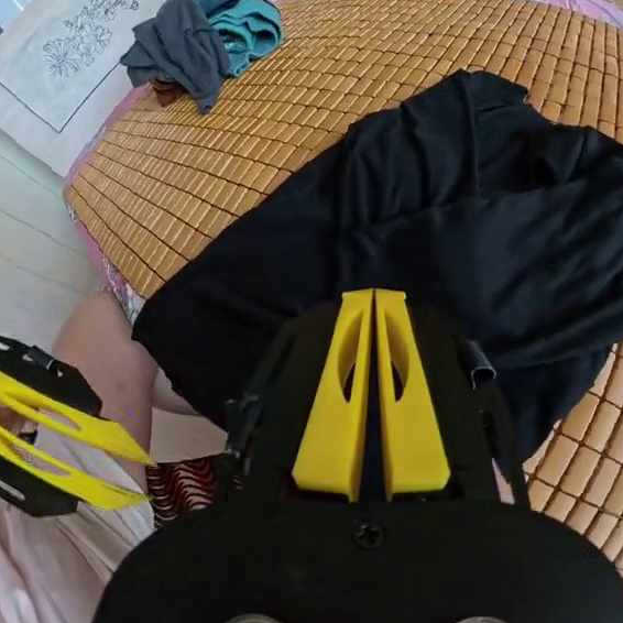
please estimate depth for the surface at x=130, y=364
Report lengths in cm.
42.9 cm

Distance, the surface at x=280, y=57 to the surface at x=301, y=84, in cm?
14.2 cm

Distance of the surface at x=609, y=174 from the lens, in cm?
16.7 cm

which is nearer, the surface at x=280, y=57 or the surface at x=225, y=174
The surface at x=225, y=174

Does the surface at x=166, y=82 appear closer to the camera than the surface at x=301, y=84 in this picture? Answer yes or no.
No

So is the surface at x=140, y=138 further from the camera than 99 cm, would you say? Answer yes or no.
No

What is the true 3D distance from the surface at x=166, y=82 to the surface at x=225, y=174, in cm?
37.7 cm

